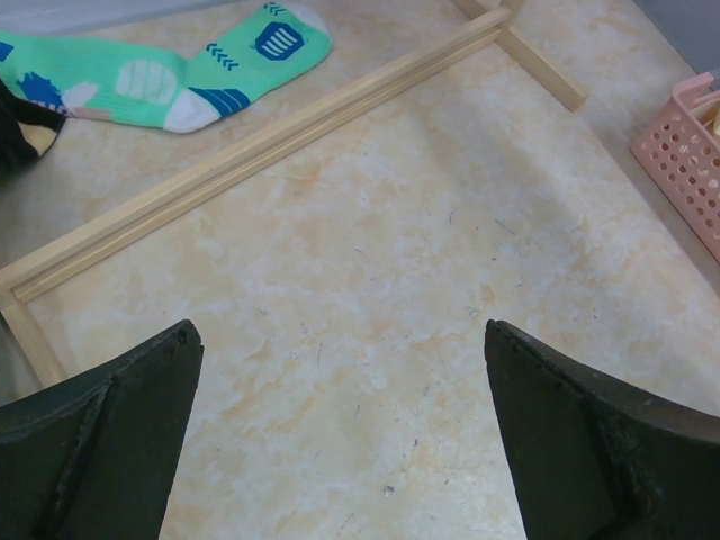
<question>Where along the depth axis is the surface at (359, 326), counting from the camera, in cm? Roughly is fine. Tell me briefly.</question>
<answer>The camera sees the surface at (359, 326) at a depth of 43 centimetres.</answer>
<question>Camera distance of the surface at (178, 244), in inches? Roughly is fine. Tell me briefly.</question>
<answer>Relative to the camera, the surface at (178, 244) sits at a depth of 17 inches.</answer>
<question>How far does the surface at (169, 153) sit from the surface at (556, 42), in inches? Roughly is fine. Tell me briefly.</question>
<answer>Straight-line distance, the surface at (556, 42) to the surface at (169, 153): 19 inches.</answer>
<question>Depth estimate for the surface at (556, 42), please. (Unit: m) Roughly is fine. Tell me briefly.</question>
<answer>The depth of the surface at (556, 42) is 0.62 metres.</answer>
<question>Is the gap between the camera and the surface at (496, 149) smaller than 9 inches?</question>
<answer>no</answer>
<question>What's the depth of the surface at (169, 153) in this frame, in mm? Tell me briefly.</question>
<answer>The surface at (169, 153) has a depth from the camera of 463 millimetres.</answer>
